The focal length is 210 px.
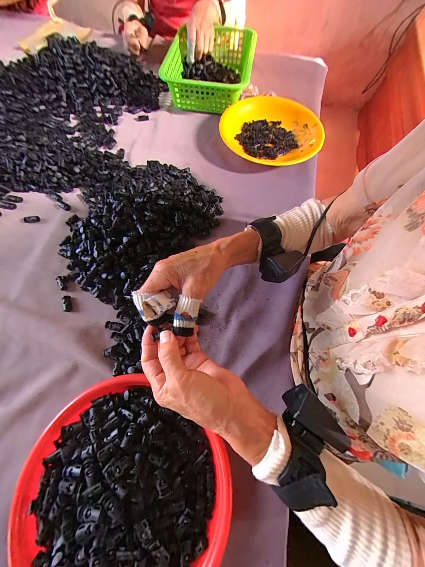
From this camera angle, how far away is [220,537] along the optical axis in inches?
9.51

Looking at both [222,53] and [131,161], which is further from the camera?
[222,53]

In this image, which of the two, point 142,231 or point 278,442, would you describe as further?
point 142,231

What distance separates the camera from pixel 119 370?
317 mm

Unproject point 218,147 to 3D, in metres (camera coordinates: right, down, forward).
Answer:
(0.015, -0.340, 0.518)

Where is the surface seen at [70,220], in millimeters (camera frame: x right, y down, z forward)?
(-289, -127, 421)

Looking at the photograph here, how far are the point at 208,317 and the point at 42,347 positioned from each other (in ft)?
0.89

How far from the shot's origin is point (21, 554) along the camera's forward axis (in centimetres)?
22.9

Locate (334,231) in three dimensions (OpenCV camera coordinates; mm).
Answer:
(184, -79, 313)

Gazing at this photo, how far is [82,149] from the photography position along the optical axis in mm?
475

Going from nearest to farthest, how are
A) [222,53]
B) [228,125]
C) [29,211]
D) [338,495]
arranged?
[338,495] → [29,211] → [228,125] → [222,53]

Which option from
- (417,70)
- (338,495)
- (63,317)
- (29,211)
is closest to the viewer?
(338,495)

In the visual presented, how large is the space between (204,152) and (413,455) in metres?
0.60

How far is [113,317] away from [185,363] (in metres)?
0.18

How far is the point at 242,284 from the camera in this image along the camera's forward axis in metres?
0.38

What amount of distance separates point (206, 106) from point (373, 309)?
2.183ft

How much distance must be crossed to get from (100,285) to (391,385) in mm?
403

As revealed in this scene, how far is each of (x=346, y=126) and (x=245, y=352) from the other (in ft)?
6.28

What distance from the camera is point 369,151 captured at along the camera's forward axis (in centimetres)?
126.1

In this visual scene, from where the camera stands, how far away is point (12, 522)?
23.7 centimetres

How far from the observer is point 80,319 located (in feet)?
1.16

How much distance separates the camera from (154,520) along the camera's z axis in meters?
0.24
